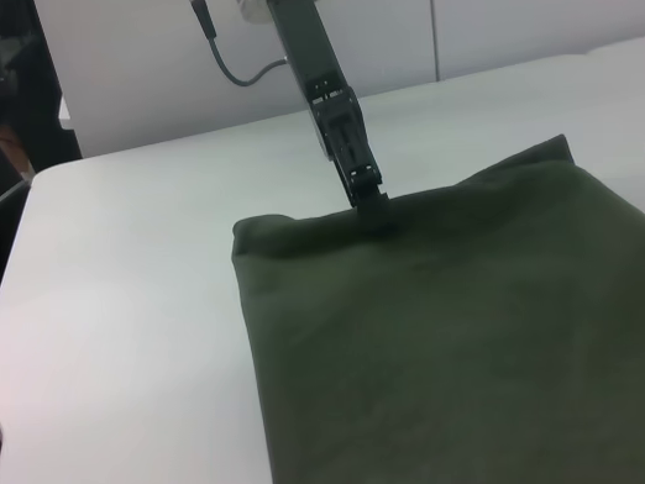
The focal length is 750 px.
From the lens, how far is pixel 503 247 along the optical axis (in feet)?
1.427

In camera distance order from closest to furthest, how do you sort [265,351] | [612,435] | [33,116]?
[612,435] < [265,351] < [33,116]

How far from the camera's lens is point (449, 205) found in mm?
482

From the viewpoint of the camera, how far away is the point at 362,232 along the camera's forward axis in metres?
0.475

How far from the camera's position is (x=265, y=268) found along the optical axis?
45.9 cm

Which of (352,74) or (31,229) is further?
(352,74)

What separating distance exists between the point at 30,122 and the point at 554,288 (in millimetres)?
1710

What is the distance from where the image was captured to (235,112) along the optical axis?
0.818m

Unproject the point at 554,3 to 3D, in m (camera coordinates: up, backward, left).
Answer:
(0.270, -0.841, -0.261)

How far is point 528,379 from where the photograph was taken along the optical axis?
1.083ft

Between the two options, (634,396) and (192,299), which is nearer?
(634,396)

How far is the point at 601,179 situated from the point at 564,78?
27.6 cm

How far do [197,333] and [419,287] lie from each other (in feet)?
0.422

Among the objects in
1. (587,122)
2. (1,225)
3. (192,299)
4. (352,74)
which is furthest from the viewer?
(352,74)

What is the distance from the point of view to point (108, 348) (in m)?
0.429

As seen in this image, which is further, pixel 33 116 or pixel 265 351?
pixel 33 116

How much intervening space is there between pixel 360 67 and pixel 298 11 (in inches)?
15.54

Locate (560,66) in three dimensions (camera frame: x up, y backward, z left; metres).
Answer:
(0.190, -0.806, -0.257)

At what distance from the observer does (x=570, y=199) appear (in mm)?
470

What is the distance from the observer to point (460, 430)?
30.6cm

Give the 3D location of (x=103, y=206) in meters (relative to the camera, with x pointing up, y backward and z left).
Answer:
(0.030, -0.634, 0.184)

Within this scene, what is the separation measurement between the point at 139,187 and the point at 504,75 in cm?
40.7

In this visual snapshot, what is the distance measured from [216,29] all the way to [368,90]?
0.588 feet
